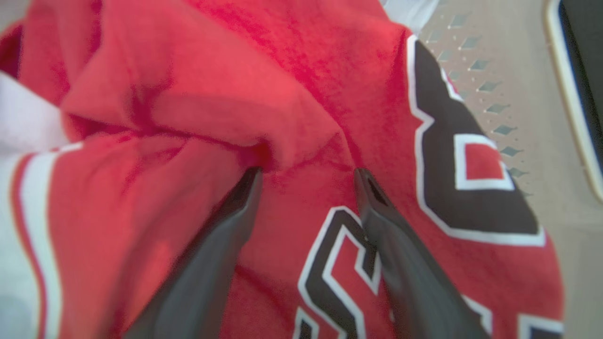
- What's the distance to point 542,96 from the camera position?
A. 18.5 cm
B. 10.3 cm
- B
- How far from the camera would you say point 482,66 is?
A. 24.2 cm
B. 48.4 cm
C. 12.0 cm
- C
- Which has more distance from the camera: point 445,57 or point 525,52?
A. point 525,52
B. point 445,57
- B
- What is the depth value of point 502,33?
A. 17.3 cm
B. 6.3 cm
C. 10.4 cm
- C
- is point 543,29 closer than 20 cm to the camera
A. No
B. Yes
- B
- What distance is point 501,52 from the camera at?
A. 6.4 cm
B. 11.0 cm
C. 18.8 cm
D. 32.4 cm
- B
